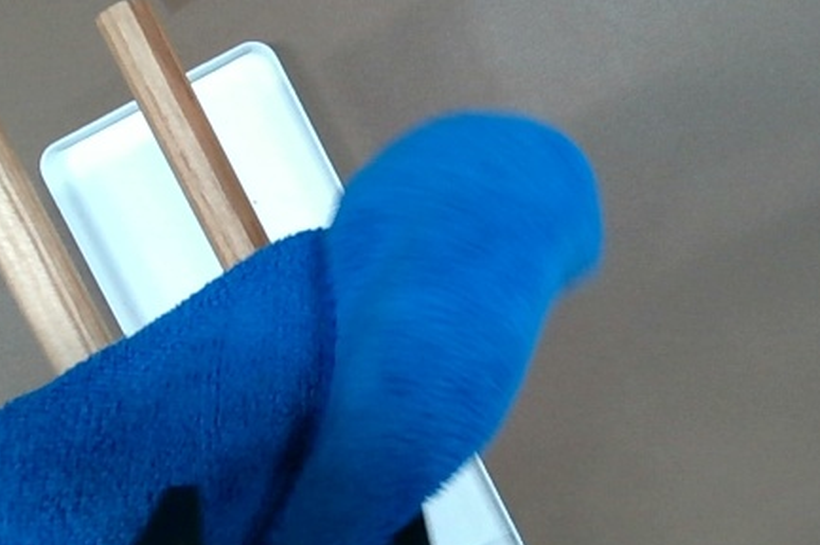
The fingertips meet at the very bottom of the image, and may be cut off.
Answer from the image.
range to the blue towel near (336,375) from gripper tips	4.4 cm
